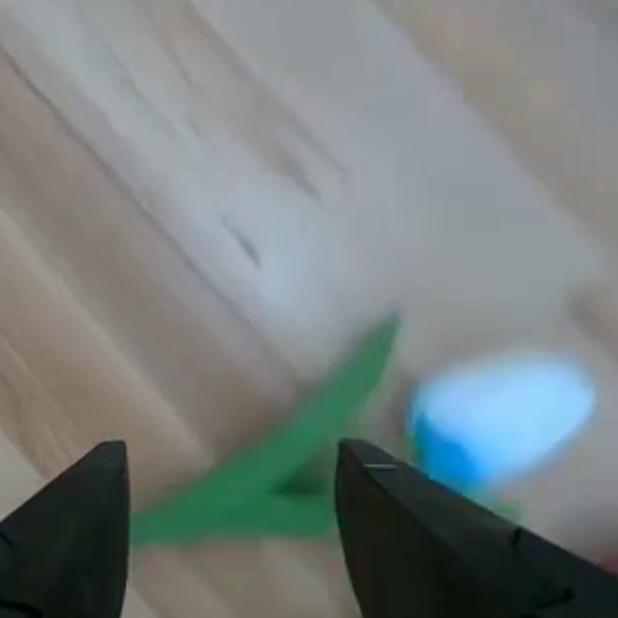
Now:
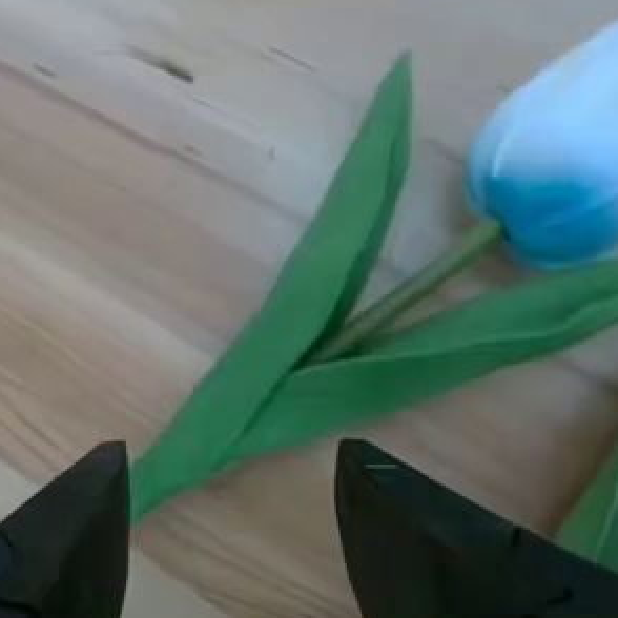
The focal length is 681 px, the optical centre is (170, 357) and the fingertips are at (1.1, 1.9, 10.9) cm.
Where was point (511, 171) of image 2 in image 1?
[437, 424]
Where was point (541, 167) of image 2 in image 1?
[451, 432]
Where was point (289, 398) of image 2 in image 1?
[257, 506]
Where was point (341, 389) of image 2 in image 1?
[288, 519]
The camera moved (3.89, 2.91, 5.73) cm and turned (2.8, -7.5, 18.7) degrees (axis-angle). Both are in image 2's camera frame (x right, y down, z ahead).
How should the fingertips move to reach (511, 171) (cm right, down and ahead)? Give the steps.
Same point in image 1: (437, 424)
Lens distortion: small
Without the rotation = (437, 424) rotated by (-2.8, 7.5, -18.7) degrees = (559, 352)
Shift in y = 352 − 171 = 181 px
Pixels from centre = 352 − 357 = -5 px
Depth = (focal length × move down − pixels from centre × move ahead) / shift = (681 × 2.91 − (-5) × 5.73) / 181 = (1981.71 − (-28.65)) / 181 = 2010.36 / 181 = 11.1 cm
Right of the camera = (x − centre x) × depth / focal length = (511 − 170) × 11.1 / 681 = 5.6 cm
Down from the camera = (y − centre y) × depth / focal length = (171 − 357) × 11.1 / 681 = -3.0 cm
From the fingertips = (right, down, depth) − fingertips = (5.6, -3.0, 11.1) − (1.1, 1.9, 10.9) = (4.5, -4.9, 0.2) cm
Would closing now pinch that exact spot? no
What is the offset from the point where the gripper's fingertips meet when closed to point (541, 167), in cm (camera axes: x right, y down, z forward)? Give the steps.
Same point in image 1: (451, 432)
Lens distortion: small
Without the rotation = (451, 432) rotated by (-2.8, 7.5, -18.7) degrees = (577, 355)
Shift in y = 355 − 167 = 188 px
Pixels from centre = 355 − 357 = -2 px
Depth = (focal length × move down − pixels from centre × move ahead) / shift = (681 × 2.91 − (-2) × 5.73) / 188 = (1981.71 − (-11.46)) / 188 = 1993.17 / 188 = 10.6 cm
Right of the camera = (x − centre x) × depth / focal length = (541 − 170) × 10.6 / 681 = 5.8 cm
Down from the camera = (y − centre y) × depth / focal length = (167 − 357) × 10.6 / 681 = -3.0 cm
From the fingertips = (right, down, depth) − fingertips = (5.8, -3.0, 10.6) − (1.1, 1.9, 10.9) = (4.7, -4.9, -0.3) cm
Would closing now pinch that exact spot? no
